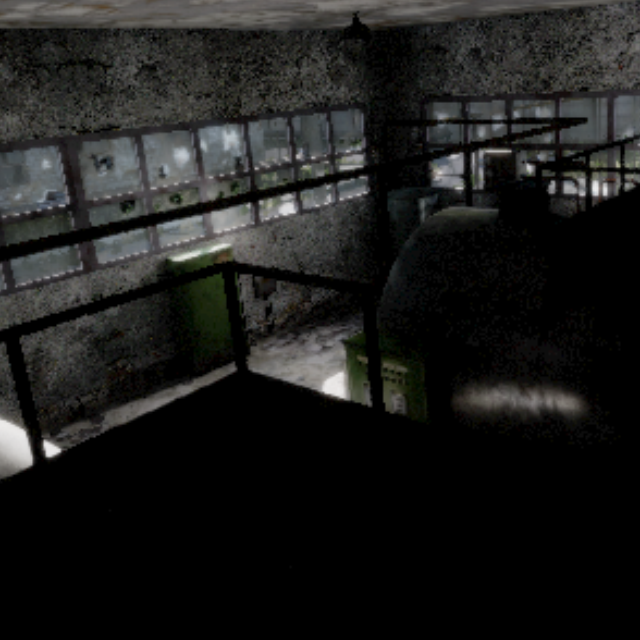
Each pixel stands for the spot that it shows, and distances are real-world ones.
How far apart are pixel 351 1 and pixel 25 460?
8348 millimetres

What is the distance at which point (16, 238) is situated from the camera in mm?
30643

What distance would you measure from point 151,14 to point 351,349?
6.14 m

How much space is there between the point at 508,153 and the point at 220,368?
8269 mm

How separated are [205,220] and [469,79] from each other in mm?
7356

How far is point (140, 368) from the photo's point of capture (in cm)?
1471

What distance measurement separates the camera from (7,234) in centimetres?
3376

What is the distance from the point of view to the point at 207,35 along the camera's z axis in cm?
1435

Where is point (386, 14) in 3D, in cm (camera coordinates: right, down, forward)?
(131, -598, 1308)

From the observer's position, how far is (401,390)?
871 cm

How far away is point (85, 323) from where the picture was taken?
13729mm

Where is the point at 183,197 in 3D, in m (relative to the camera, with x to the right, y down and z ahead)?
(-6.68, -6.36, 36.36)

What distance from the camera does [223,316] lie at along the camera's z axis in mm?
15306

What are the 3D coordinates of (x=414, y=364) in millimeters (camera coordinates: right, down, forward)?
(1177, 521, 8409)

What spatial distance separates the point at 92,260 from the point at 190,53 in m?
4.55

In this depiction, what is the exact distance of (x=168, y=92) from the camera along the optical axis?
13995 millimetres

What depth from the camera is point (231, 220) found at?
104 ft

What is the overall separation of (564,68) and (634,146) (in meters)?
2.41
